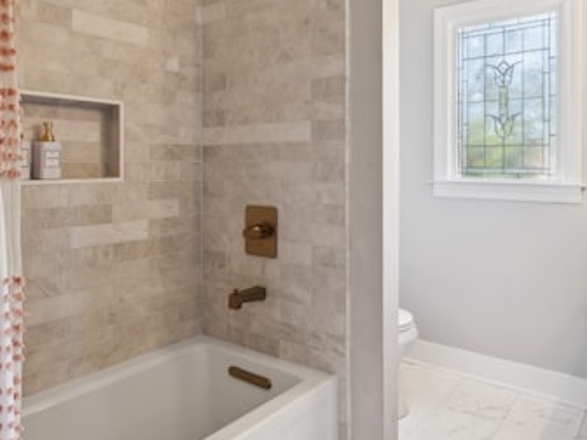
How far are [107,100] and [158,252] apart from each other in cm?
61

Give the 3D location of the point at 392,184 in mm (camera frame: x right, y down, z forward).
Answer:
(334, -125, 1580)

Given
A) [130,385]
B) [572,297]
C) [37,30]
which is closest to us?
[37,30]

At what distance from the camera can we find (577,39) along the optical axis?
86.2 inches

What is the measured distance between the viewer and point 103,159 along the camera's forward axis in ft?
5.85

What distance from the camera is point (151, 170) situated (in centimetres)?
188

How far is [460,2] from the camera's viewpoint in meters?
2.53

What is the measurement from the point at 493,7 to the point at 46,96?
2191mm

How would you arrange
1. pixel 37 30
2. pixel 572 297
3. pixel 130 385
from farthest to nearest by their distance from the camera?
pixel 572 297, pixel 130 385, pixel 37 30

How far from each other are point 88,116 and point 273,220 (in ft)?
2.48

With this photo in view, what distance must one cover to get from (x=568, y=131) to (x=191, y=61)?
1.84 metres

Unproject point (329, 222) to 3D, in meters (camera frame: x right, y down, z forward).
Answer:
(0.13, 0.00, 1.68)

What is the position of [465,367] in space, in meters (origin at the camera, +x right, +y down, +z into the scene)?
(0.98, 0.82, 2.74)

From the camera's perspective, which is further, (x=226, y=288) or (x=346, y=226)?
(x=226, y=288)

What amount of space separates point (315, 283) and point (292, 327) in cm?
20

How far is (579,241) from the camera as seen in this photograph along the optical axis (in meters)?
2.30

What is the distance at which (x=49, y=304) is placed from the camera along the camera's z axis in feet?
5.43

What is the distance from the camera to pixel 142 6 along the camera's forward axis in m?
1.78

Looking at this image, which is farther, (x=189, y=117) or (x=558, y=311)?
(x=558, y=311)

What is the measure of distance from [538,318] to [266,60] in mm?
1894

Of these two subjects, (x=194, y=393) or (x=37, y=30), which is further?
(x=194, y=393)

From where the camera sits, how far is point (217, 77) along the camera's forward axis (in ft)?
6.42

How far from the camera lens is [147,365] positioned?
1860 millimetres
